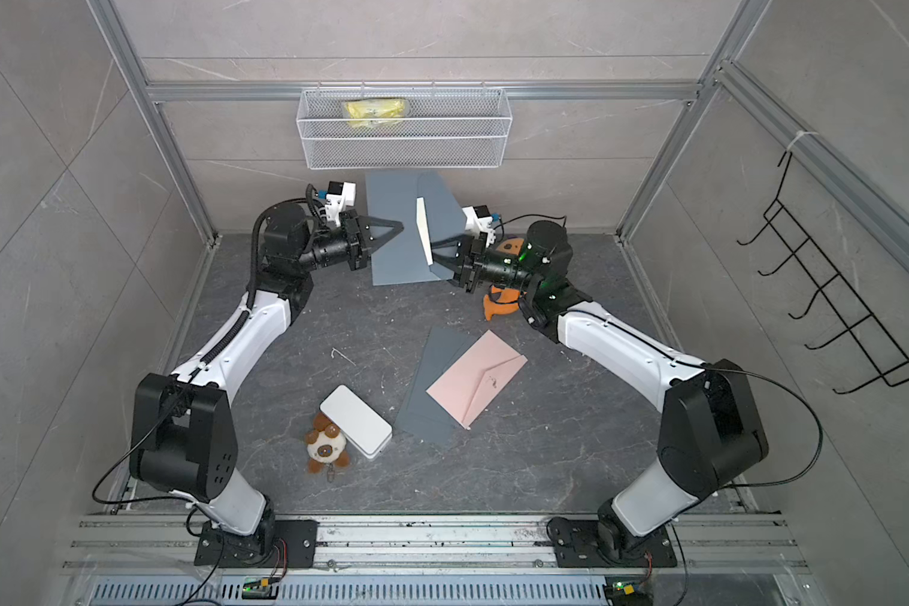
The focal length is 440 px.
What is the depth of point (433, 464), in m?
0.838
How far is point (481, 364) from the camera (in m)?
0.964
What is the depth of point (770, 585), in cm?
72.5
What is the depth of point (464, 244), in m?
0.699
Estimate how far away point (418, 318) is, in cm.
105.4
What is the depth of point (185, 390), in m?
0.474
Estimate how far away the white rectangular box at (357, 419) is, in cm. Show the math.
Physical size ≈ 16.9 cm
Edges: (326, 388), (388, 450)
Size in the image = √((388 − 326)² + (450 − 388)²) = 88 px
Depth = focal length × physical size / size in the image = 440 × 16.9 / 88 = 84.5 cm
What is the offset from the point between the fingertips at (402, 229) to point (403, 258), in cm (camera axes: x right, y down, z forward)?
0.1, 5.0, -2.6
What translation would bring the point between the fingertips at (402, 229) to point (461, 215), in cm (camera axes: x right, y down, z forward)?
10.2, -2.5, 1.4
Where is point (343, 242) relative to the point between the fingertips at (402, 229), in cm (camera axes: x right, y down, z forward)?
-9.4, 2.5, -4.9
